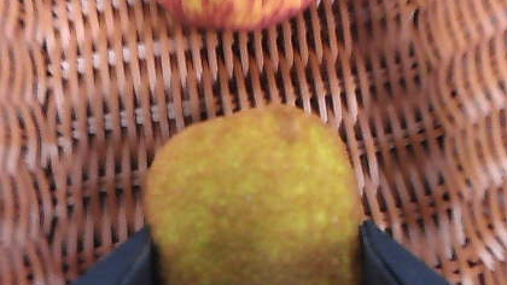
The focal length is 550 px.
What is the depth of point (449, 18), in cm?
17.8
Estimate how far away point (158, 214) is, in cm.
11.8
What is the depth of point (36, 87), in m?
0.181
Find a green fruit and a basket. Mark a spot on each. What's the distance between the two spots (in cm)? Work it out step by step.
Green fruit: pixel (255, 209), depth ≈ 11.2 cm
Basket: pixel (466, 50), depth ≈ 17.2 cm
Offset in the image plane ≈ 7.6 cm
Depth offset = 17.2 - 11.2 = 6.0 cm
Straight-line distance = √(offset in the image plane² + depth offset²) = √(7.6² + 6.0²) = 9.7 cm
